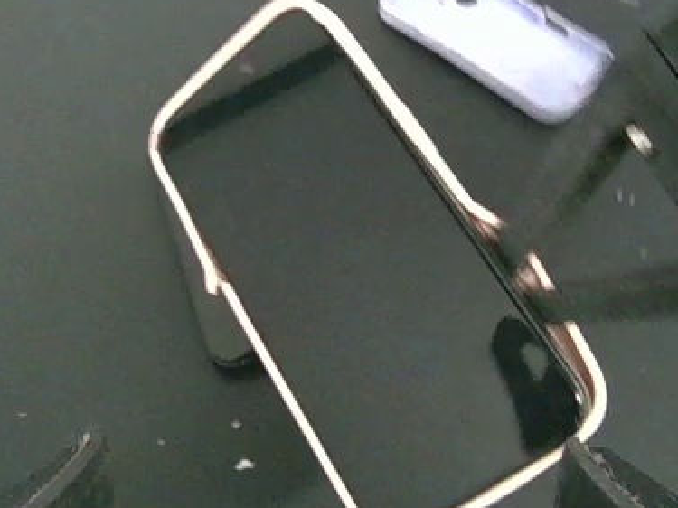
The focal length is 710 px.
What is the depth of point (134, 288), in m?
0.342
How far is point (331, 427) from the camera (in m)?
0.199
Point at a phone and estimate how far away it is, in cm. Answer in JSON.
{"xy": [433, 398], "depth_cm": 19.1}
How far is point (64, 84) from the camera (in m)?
0.432
